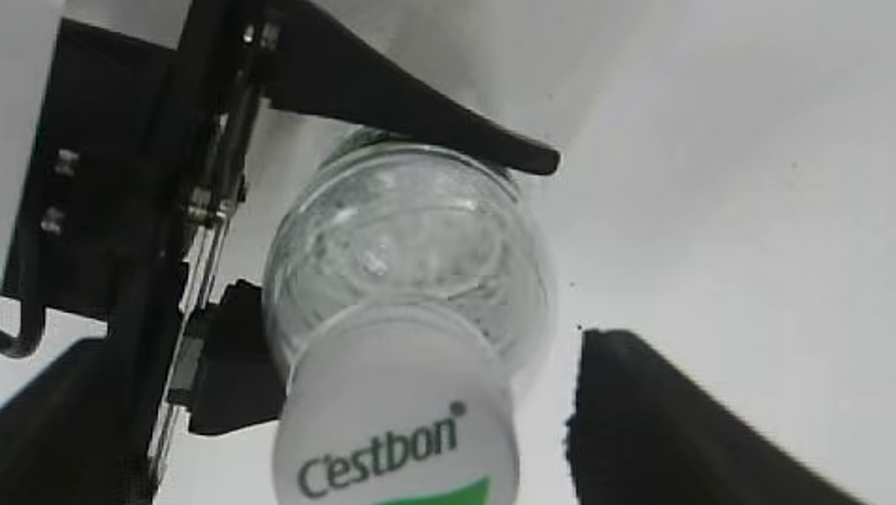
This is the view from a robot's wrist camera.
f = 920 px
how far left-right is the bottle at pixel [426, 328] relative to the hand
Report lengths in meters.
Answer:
From here, 0.010 meters to the right.
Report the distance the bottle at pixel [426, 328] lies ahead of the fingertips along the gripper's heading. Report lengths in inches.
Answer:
0.3 inches from the fingertips.
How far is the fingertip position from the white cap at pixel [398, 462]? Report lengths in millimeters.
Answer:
roughly 10 millimeters
